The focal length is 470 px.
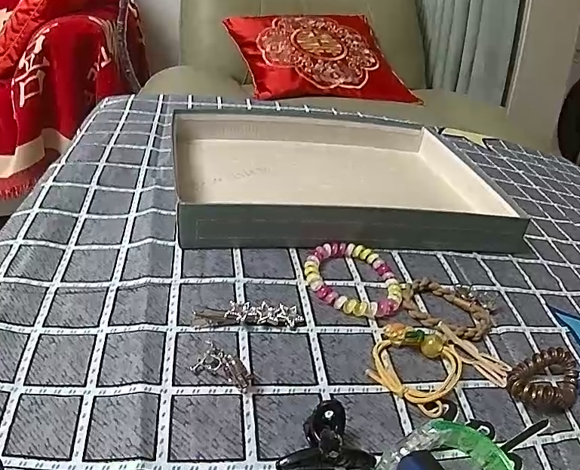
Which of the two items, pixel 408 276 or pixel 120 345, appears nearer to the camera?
pixel 120 345

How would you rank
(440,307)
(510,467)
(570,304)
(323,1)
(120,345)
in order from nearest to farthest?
1. (510,467)
2. (120,345)
3. (440,307)
4. (570,304)
5. (323,1)

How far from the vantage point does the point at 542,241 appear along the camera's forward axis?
417 mm

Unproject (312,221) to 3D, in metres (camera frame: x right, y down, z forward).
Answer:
(0.016, -0.010, 0.318)

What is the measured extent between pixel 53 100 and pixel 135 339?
873mm

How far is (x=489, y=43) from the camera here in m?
1.27

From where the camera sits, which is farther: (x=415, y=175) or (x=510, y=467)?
(x=415, y=175)

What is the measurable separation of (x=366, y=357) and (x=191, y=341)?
3.81 inches

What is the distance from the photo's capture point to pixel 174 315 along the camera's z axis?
0.26 metres

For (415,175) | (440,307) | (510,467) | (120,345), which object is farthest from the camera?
(415,175)

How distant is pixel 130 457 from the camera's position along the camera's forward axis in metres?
0.17

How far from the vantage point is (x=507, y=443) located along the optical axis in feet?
0.69

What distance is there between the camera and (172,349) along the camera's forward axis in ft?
0.77

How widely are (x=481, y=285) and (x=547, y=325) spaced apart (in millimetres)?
60

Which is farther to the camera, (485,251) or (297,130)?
(297,130)

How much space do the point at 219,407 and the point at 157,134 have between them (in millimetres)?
364

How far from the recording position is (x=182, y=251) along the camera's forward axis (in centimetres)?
31.0

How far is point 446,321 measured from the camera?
11.31 inches

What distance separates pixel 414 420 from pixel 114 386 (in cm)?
15.2

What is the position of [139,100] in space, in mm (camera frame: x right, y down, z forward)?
(-193, -186, 584)

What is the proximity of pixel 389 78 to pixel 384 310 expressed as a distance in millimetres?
999

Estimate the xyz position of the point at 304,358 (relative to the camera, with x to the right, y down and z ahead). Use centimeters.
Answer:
(0.8, 6.5, 24.1)

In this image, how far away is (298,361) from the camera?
239 mm
